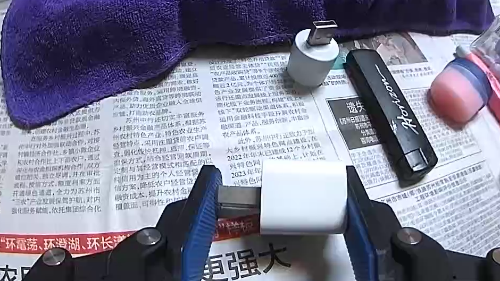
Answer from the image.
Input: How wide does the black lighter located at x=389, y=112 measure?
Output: 2.2 cm
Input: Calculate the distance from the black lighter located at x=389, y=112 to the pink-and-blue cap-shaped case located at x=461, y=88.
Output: 5.5 cm
